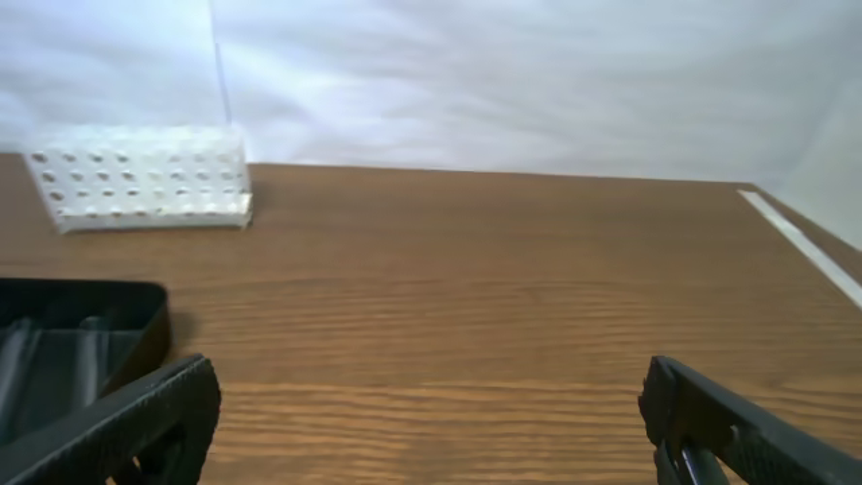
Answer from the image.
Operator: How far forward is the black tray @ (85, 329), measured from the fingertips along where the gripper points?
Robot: Looking down the gripper's axis, the fingertips are behind the black tray by 15cm.
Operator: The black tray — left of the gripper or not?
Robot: Yes.
